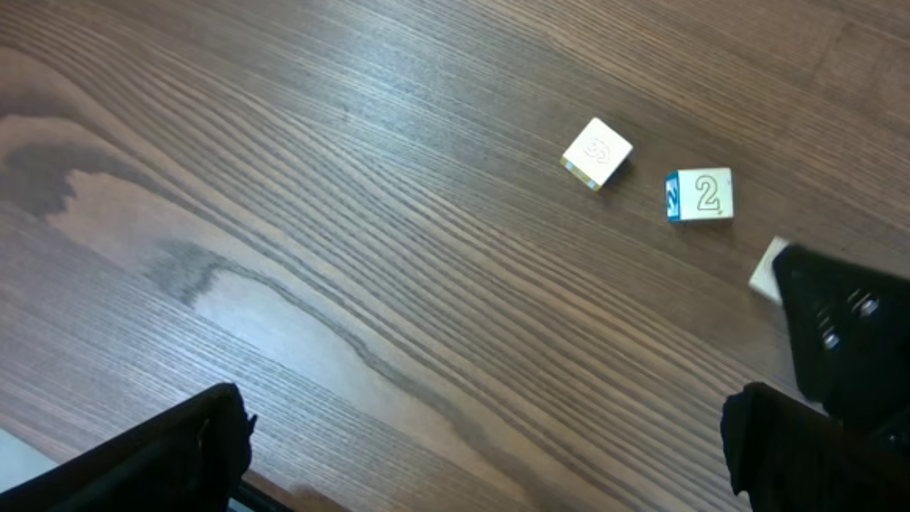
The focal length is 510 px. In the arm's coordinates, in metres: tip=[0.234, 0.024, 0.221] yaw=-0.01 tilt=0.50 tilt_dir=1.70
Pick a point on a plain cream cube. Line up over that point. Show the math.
Plain cream cube: at (596, 153)
Going straight down, the gripper lands at: (520, 300)
Gap right in the image ~ 0.045 m
Gap up in the image ~ 0.089 m
Image right, in the arm's axes = (cos(yaw), sin(yaw)) = (cos(-0.01), sin(-0.01)) = (1.000, -0.010)
Image up, in the arm's axes = (-sin(yaw), cos(yaw)) = (0.010, 1.000)
Move = gap right * image right + gap up * image up = 0.045 * (1.000, -0.010) + 0.089 * (0.010, 1.000) = (0.046, 0.089) m
Goal = tip + move = (0.234, 0.024) + (0.046, 0.089) = (0.280, 0.113) m
Length of the move = sqrt(0.046**2 + 0.089**2) = 0.100 m
Lined up before moving (within 0.02 m)? 0.100 >= 0.02, so no
